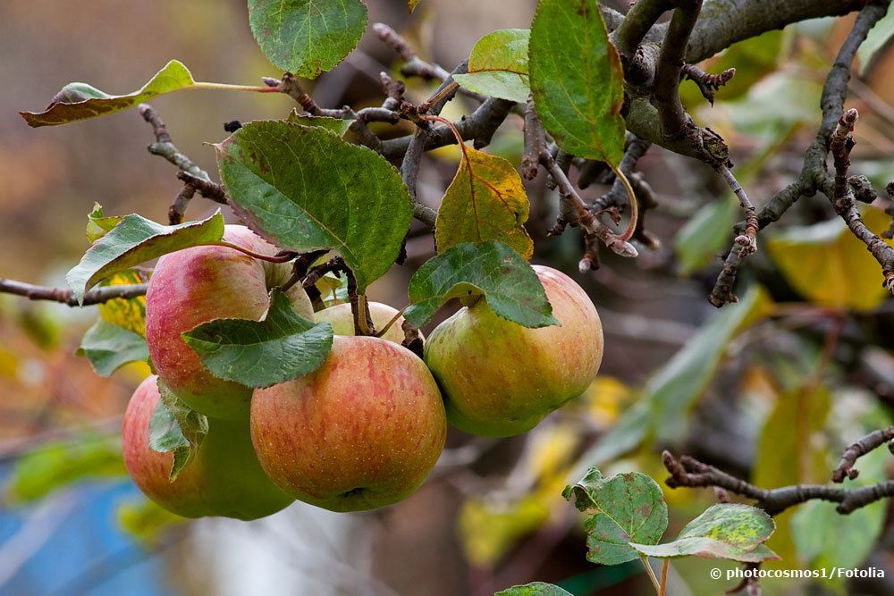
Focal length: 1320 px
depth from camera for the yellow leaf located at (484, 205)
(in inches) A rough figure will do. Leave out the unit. 19
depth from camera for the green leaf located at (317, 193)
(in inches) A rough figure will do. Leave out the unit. 18
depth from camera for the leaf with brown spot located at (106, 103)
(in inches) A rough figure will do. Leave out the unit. 20
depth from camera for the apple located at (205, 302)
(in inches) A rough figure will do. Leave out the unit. 19
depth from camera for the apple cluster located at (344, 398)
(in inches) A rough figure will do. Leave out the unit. 18
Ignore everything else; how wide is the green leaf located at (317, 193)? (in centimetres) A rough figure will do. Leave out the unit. 4
